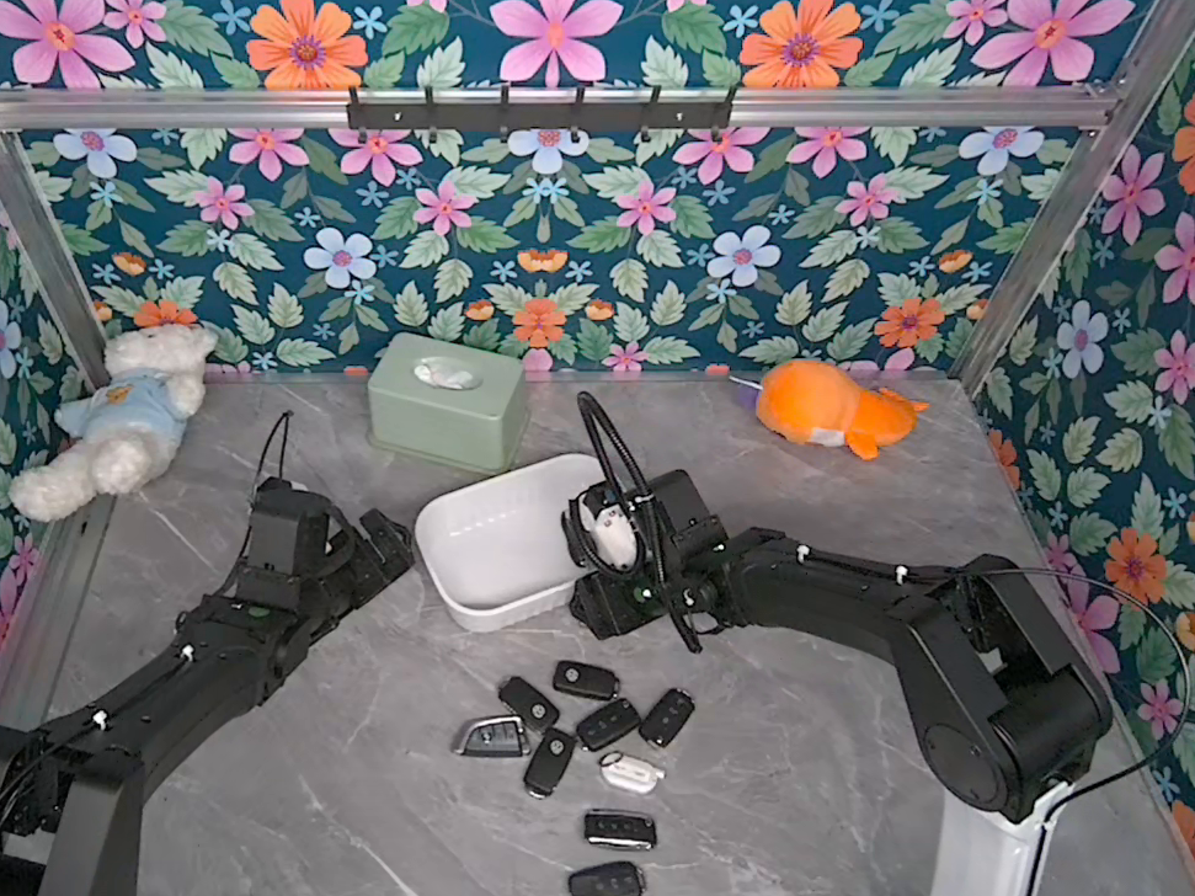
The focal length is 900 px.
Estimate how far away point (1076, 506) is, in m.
1.054
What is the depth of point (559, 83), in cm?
94.3
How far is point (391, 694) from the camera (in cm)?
95.0
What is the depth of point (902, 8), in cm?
88.3
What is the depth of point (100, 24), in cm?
89.0
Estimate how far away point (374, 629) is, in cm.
99.0
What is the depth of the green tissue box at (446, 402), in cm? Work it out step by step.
Edges: (367, 389), (525, 415)
Physical size ≈ 19.6 cm
Apparent size = √((525 − 367)² + (415 − 389)²) = 160 px
Depth = focal length × physical size ÷ apparent size = 900 × 19.6 ÷ 160 = 110.2 cm
